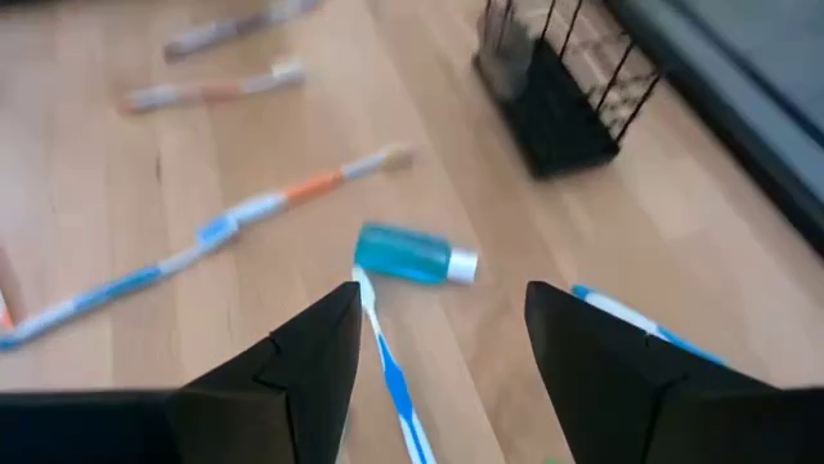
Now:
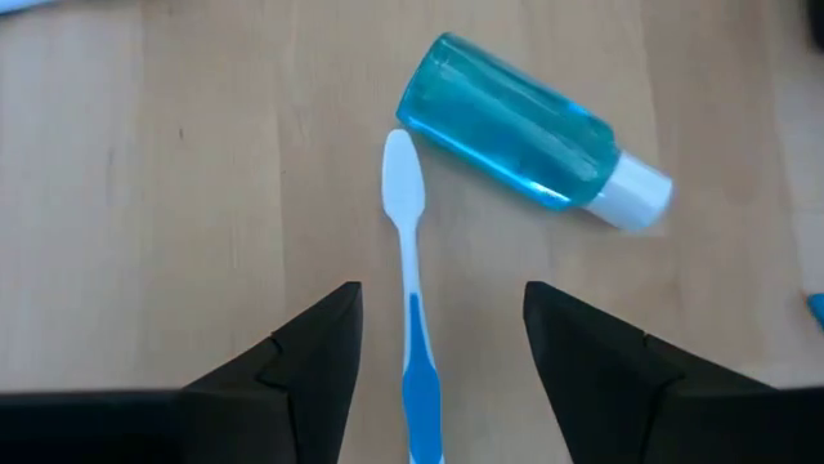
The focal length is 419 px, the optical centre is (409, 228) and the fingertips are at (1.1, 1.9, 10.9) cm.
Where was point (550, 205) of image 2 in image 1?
[433, 281]
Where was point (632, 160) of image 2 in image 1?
[458, 248]
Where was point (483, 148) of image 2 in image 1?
[399, 264]
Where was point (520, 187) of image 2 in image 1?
[420, 278]
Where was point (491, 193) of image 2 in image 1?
[409, 284]
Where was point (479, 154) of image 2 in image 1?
[397, 267]
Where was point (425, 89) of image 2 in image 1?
[365, 246]
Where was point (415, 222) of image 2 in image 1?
[374, 305]
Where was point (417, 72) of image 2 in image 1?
[359, 240]
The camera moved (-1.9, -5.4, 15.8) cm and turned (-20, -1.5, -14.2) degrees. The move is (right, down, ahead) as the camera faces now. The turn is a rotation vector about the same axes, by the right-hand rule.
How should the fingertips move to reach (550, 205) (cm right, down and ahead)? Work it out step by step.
Match in image 1: (433, 281)
Lens distortion: small
Corrected for the turn = (433, 281) rotated by (20, 1.5, 14.2) degrees = (449, 140)
Parallax in x = 449 - 550 = -101 px
Pixels from centre = 449 - 409 = 40 px
Depth = (focal length * move right - pixels from centre * move ahead) / parallax = (419 * (-1.9) - 40 * 15.8) / (-101) = (-796.1 - 632) / (-101) = -1428.1 / (-101) = 14.1 cm
Right of the camera = (x - centre x) * depth / focal length = (550 - 409) * 14.1 / 419 = 4.7 cm
Down from the camera = (y - centre y) * depth / focal length = (205 - 228) * 14.1 / 419 = -0.8 cm
From the fingertips = (right, down, depth) - fingertips = (4.7, -0.8, 14.1) - (1.1, 1.9, 10.9) = (3.6, -2.7, 3.2) cm
Between the fingers? no
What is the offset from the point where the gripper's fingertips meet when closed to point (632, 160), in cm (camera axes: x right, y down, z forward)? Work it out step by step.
Match in image 1: (458, 248)
Lens distortion: small
Corrected for the turn = (458, 248) rotated by (20, 1.5, 14.2) degrees = (483, 113)
Parallax in x = 483 - 632 = -149 px
Pixels from centre = 483 - 409 = 74 px
Depth = (focal length * move right - pixels from centre * move ahead) / parallax = (419 * (-1.9) - 74 * 15.8) / (-149) = (-796.1 - 1169.2) / (-149) = -1965.3 / (-149) = 13.2 cm
Right of the camera = (x - centre x) * depth / focal length = (632 - 409) * 13.2 / 419 = 7.0 cm
Down from the camera = (y - centre y) * depth / focal length = (160 - 228) * 13.2 / 419 = -2.1 cm
From the fingertips = (right, down, depth) - fingertips = (7.0, -2.1, 13.2) - (1.1, 1.9, 10.9) = (5.9, -4.0, 2.3) cm
Between the fingers? no
